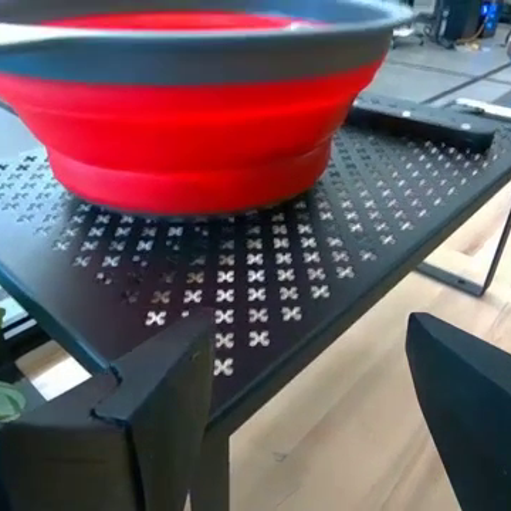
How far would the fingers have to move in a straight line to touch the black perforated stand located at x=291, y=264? 0.079 meters
